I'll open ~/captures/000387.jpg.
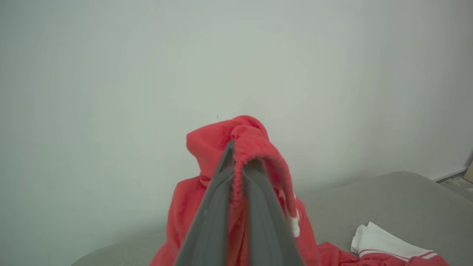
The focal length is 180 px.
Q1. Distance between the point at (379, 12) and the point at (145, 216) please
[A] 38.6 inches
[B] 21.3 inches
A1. [A] 38.6 inches

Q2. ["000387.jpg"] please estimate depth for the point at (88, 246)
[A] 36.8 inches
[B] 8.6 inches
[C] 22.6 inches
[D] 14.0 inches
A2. [C] 22.6 inches

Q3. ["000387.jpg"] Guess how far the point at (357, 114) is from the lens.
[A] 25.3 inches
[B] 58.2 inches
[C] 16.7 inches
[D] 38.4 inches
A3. [A] 25.3 inches

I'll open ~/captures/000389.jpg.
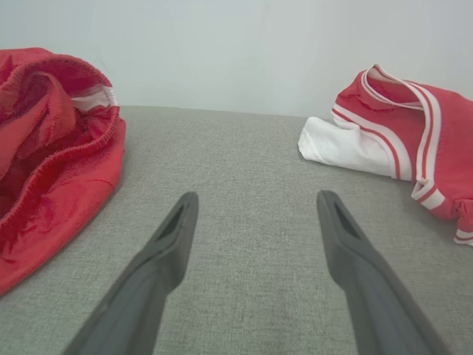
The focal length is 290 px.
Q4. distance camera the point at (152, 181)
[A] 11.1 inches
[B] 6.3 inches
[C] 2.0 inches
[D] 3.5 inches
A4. [A] 11.1 inches

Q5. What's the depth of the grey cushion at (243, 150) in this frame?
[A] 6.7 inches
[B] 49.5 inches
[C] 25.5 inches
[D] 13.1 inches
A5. [D] 13.1 inches

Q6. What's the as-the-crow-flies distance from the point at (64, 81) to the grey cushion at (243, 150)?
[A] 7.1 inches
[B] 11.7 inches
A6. [A] 7.1 inches

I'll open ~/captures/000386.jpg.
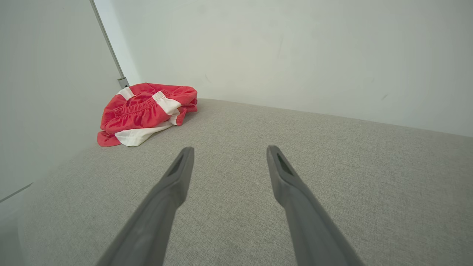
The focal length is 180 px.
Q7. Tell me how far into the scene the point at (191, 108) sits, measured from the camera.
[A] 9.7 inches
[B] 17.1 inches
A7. [B] 17.1 inches

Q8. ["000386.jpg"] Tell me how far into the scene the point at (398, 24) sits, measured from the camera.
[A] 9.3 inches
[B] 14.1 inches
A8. [B] 14.1 inches

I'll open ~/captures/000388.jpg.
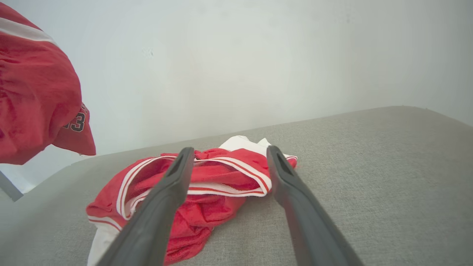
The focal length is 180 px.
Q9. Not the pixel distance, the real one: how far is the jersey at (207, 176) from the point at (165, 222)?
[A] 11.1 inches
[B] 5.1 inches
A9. [B] 5.1 inches

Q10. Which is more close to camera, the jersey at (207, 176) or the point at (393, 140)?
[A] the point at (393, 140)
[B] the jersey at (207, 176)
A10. [B] the jersey at (207, 176)

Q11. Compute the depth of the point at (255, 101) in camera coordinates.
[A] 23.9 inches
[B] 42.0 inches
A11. [A] 23.9 inches

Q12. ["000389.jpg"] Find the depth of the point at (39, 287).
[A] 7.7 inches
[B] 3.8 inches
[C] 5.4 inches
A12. [A] 7.7 inches

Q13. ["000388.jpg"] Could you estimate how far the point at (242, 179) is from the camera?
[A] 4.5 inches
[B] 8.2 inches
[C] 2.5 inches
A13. [B] 8.2 inches

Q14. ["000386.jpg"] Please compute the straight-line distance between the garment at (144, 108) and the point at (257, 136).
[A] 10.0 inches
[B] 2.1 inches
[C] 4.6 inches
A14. [A] 10.0 inches

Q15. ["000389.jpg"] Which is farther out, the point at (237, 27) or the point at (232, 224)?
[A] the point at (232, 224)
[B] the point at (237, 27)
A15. [B] the point at (237, 27)

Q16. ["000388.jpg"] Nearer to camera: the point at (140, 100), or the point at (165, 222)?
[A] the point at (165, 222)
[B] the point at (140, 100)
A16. [A] the point at (165, 222)

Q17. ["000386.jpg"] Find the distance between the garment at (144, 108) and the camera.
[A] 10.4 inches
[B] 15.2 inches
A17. [B] 15.2 inches

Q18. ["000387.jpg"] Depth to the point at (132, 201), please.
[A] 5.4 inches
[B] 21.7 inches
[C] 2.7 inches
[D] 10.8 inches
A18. [B] 21.7 inches

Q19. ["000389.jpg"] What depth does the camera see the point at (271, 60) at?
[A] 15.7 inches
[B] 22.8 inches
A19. [B] 22.8 inches

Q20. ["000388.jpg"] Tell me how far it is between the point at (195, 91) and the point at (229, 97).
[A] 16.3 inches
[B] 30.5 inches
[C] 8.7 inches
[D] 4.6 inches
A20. [D] 4.6 inches

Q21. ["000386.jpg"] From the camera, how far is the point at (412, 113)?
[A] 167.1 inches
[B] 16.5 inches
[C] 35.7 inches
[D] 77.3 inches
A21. [B] 16.5 inches

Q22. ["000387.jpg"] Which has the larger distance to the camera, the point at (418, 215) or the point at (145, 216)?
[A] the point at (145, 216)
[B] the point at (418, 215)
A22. [A] the point at (145, 216)

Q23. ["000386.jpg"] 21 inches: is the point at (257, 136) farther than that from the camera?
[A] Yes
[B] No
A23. [B] No

